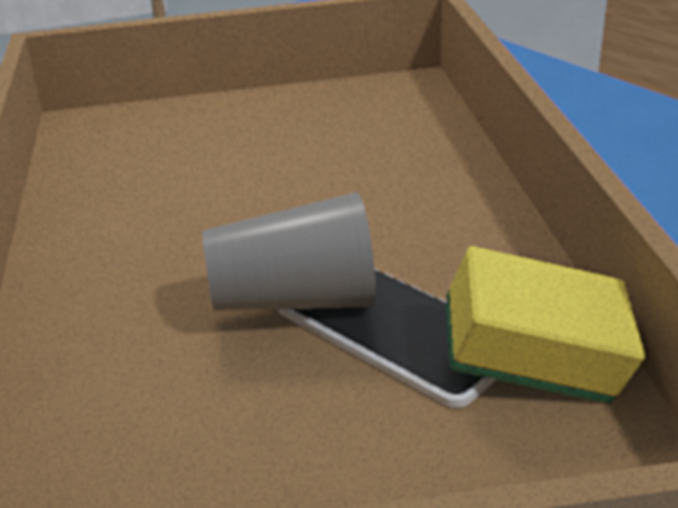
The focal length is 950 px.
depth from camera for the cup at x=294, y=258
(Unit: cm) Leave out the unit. 53.3
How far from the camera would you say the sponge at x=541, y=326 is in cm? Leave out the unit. 48.2
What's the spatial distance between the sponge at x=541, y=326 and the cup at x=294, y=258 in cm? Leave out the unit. 14.0
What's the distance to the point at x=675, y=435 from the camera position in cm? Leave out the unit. 49.1
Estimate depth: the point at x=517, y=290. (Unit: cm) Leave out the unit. 49.9
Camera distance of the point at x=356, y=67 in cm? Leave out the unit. 88.4
